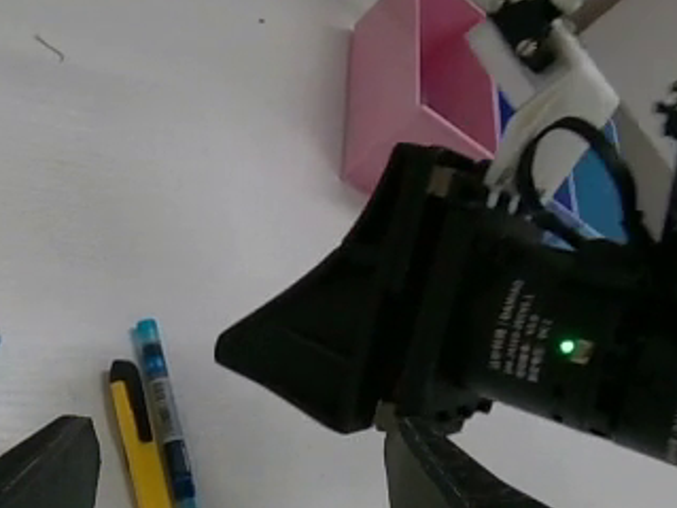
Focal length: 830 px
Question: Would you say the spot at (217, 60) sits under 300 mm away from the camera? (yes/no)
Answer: No.

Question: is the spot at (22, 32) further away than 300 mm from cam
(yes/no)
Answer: Yes.

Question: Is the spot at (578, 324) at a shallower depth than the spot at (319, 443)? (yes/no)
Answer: Yes.

